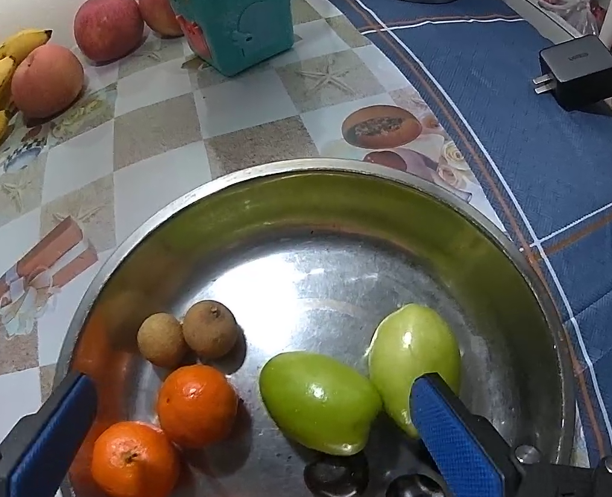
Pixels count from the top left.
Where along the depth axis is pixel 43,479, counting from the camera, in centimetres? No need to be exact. Roughly 6 centimetres from the viewpoint.
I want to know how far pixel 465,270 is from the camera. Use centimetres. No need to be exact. The camera is 17 centimetres from pixel 465,270.
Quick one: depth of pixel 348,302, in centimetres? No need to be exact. Approximately 18 centimetres.
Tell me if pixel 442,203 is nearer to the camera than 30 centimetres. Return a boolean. true
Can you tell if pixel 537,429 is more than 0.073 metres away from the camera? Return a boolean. true
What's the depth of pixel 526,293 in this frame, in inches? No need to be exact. It's about 6 inches away.
